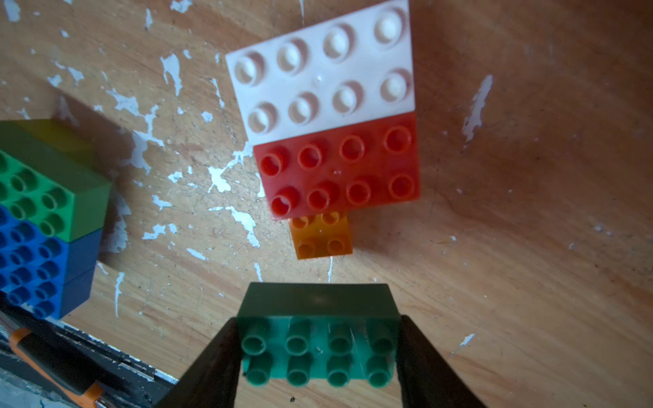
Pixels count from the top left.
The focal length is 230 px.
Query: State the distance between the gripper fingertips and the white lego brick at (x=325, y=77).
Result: 9.3 centimetres
